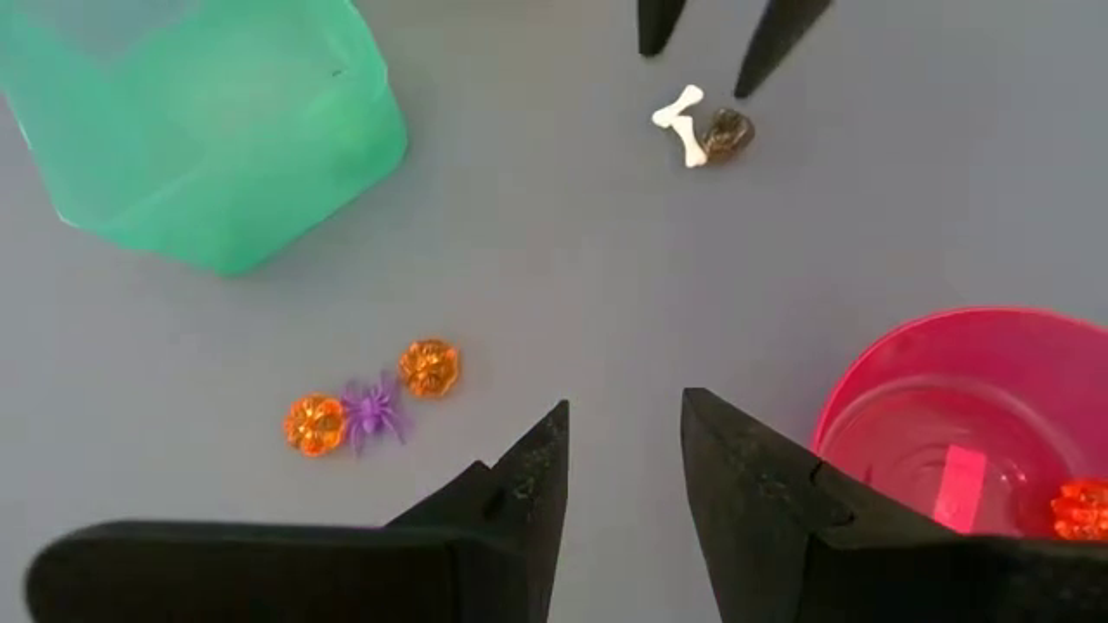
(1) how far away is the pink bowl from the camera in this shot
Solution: 19.9 centimetres
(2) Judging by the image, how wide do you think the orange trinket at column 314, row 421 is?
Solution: 2.4 centimetres
